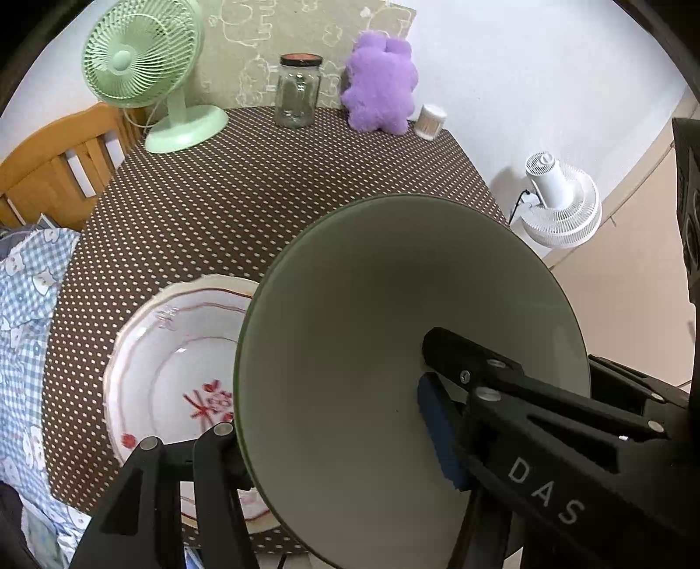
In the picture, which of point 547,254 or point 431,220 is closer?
point 431,220

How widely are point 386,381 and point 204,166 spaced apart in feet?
1.31

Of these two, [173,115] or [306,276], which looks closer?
[306,276]

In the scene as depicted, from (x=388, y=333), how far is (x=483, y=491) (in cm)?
7.3

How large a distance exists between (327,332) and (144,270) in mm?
273

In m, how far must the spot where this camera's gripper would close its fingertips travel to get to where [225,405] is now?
0.12

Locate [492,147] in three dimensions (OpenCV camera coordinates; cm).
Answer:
(40.1, -44.9, 59.8)

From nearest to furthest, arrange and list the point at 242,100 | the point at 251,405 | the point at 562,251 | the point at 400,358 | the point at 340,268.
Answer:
1. the point at 251,405
2. the point at 340,268
3. the point at 400,358
4. the point at 242,100
5. the point at 562,251

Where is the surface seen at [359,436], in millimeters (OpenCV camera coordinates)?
(3, 51, 96)

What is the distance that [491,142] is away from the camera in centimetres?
57.8

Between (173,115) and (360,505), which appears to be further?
(173,115)

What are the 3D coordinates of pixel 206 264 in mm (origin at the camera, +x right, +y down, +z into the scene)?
(-157, -43, 256)

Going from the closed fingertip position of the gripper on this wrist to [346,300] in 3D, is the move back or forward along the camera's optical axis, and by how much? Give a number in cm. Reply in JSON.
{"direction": "back", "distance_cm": 3.5}

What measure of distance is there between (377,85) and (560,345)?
1.600 feet

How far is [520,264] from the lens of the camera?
95 millimetres

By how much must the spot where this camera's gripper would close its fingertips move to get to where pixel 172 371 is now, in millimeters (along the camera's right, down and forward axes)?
(-146, 20, 48)

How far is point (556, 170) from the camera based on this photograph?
1.507 feet

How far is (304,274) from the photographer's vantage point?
7.8 centimetres

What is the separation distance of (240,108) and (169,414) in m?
0.56

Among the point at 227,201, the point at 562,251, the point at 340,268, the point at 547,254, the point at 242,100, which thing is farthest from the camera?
the point at 547,254

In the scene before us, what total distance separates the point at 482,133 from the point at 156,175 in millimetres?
748

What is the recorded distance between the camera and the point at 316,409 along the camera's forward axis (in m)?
0.09

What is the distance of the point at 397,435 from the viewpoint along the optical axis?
10.3 cm

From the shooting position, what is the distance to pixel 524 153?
1.994ft

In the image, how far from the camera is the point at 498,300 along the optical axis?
0.347ft

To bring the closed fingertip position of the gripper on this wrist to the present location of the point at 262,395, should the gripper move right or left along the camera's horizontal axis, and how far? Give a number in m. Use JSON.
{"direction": "left", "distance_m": 0.025}

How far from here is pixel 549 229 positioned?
56.5cm
